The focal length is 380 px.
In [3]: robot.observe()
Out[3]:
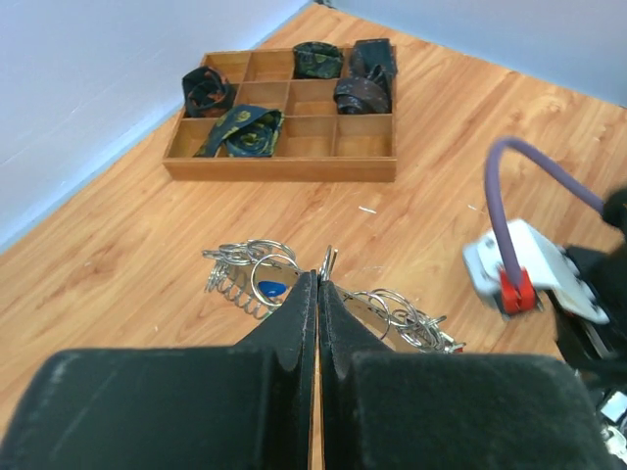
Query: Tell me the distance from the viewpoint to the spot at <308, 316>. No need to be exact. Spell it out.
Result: Ten centimetres.
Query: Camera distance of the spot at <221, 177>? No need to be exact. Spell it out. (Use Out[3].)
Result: Fifty-nine centimetres.
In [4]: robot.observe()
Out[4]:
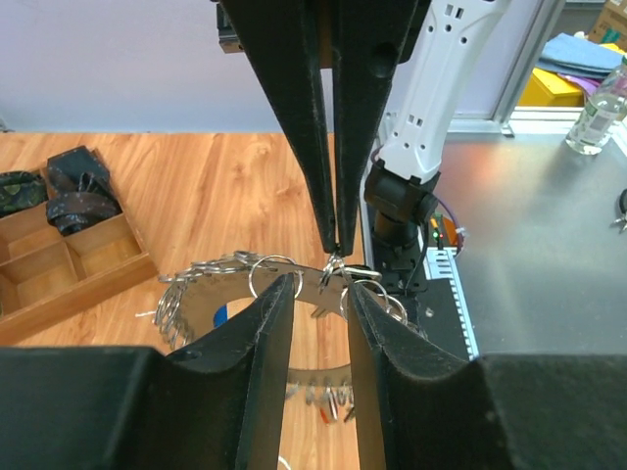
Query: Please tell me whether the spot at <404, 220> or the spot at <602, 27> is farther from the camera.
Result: The spot at <602, 27>.
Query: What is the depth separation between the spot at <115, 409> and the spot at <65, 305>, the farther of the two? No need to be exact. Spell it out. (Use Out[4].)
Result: Forty-five centimetres.
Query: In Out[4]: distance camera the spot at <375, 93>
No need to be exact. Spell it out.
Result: Eleven centimetres.
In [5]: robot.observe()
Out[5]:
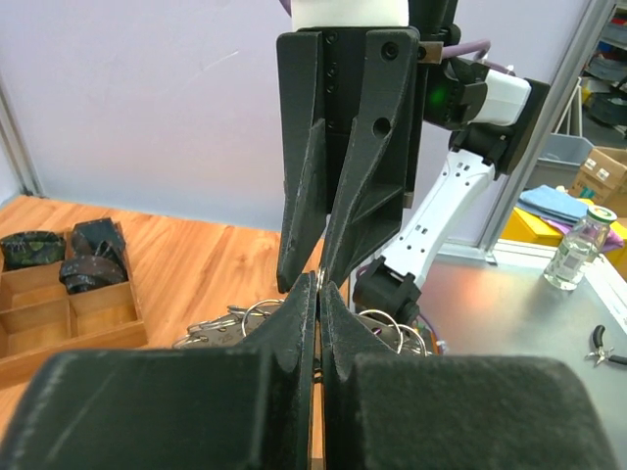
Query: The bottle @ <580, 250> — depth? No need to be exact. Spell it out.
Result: Seventy-one centimetres.
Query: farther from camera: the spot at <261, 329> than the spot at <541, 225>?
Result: No.
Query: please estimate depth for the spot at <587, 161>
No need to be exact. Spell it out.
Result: One hundred forty-seven centimetres.
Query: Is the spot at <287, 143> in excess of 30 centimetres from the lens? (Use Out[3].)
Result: Yes.
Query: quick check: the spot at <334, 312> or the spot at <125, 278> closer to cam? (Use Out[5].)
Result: The spot at <334, 312>.
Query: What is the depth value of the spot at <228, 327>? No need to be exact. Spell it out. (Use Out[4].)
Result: Nine centimetres.
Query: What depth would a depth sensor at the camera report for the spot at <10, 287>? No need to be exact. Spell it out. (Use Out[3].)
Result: Fifty-five centimetres.
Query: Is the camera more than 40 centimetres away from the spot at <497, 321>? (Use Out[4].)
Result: Yes.
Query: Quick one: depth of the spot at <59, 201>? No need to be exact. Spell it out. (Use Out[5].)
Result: Eighty-one centimetres.
